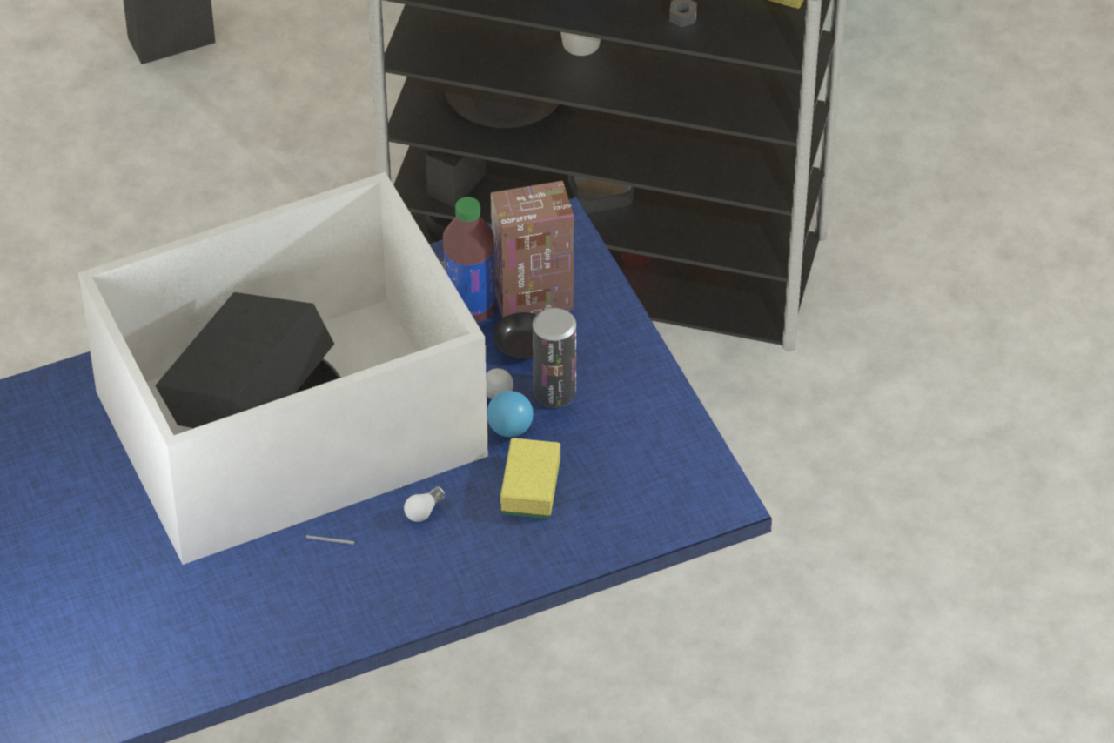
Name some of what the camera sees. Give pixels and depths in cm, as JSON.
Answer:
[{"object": "can", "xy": [554, 358], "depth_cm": 433.4}, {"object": "sponge", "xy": [530, 478], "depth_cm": 428.8}]

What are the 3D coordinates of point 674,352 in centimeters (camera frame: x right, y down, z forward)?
(18.9, -3.0, 568.5)

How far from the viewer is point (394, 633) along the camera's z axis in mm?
4180

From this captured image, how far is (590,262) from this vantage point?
4572 mm

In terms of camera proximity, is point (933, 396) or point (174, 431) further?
point (933, 396)

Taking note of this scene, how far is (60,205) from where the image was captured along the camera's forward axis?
590.0 centimetres

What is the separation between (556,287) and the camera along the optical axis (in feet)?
14.691

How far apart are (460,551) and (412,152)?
1.606m

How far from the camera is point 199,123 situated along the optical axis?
6026 millimetres

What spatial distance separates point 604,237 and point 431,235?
1.144ft

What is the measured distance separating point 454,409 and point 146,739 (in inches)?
21.40

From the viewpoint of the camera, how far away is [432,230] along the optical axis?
5823 millimetres

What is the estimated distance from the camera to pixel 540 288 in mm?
4472

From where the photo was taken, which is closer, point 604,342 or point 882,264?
point 604,342

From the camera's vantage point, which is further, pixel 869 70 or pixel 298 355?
pixel 869 70

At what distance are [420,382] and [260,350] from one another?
0.653 feet

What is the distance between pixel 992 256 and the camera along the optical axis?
19.102ft

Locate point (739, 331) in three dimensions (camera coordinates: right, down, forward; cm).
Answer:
(29.3, -6.5, 570.5)
